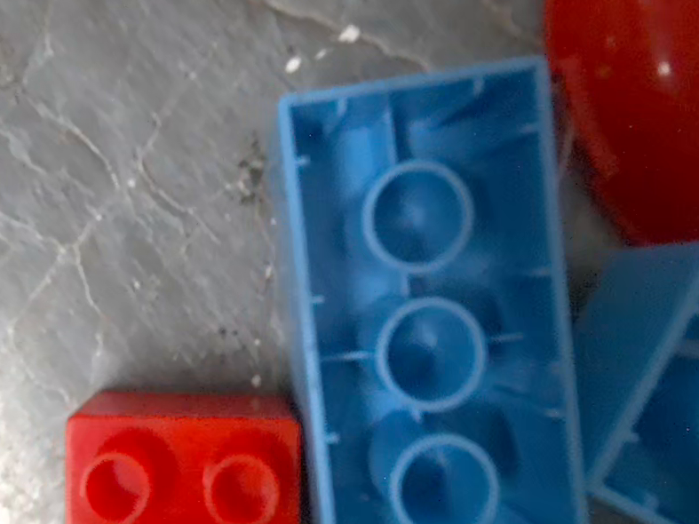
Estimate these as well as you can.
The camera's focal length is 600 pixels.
Operator: Please compute the straight-line distance between the surface at (x=678, y=511) and the red brick near (x=183, y=515).
Robot: 62 millimetres
Operator: Find the distance between the red brick near (x=183, y=515) and the camera.
Robot: 73 millimetres
Operator: Could you estimate how far the surface at (x=280, y=403) is from the camera?
Robot: 89 millimetres
Operator: I want the one farther from the camera, the surface at (x=432, y=25) or the blue brick near (x=427, y=348).
Robot: the surface at (x=432, y=25)
Operator: Please compute the straight-line distance between the blue brick near (x=427, y=348) and the surface at (x=248, y=100).
Robot: 46 millimetres
Operator: is the camera less than 210 millimetres away from the surface at (x=248, y=100)
Robot: yes
Operator: What distance separates the surface at (x=678, y=511) from the camera?
Robot: 87 millimetres
